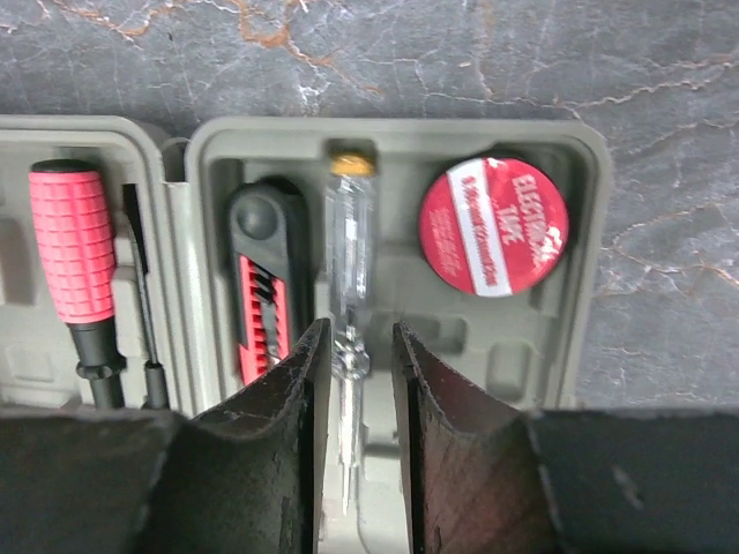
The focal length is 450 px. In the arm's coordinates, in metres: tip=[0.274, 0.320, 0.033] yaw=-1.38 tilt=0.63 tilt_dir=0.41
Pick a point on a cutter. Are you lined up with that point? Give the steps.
Cutter: pixel (266, 289)
Spot straight below the gripper: (362, 329)
Offset right in the image ~ -0.031 m
Offset up in the image ~ 0.014 m
Image right, in the arm's axes = (cos(yaw), sin(yaw)) = (cos(-1.38), sin(-1.38)) = (0.190, -0.982)
Image up, in the arm's axes = (-sin(yaw), cos(yaw)) = (0.982, 0.190)
Move = offset right * image right + offset up * image up = -0.031 * (0.190, -0.982) + 0.014 * (0.982, 0.190) = (0.008, 0.033) m
New position = tip + move = (0.274, 0.320) + (0.008, 0.033) = (0.282, 0.353) m
Distance to move = sqrt(0.008**2 + 0.033**2) = 0.034 m
Lined up (within 0.02 m)? 0.034 >= 0.02, so no
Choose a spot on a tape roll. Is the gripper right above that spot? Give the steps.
Tape roll: pixel (493, 227)
Spot straight below the gripper: (362, 329)
Offset right in the image ~ 0.041 m
Offset up in the image ~ 0.036 m
Image right, in the arm's axes = (cos(yaw), sin(yaw)) = (cos(-1.38), sin(-1.38)) = (0.190, -0.982)
Image up, in the arm's axes = (-sin(yaw), cos(yaw)) = (0.982, 0.190)
Move = offset right * image right + offset up * image up = 0.041 * (0.190, -0.982) + 0.036 * (0.982, 0.190) = (0.043, -0.033) m
New position = tip + move = (0.274, 0.320) + (0.043, -0.033) = (0.317, 0.287) m
Distance to move = sqrt(0.043**2 + (-0.033)**2) = 0.054 m
Lined up (within 0.02 m)? 0.054 >= 0.02, so no
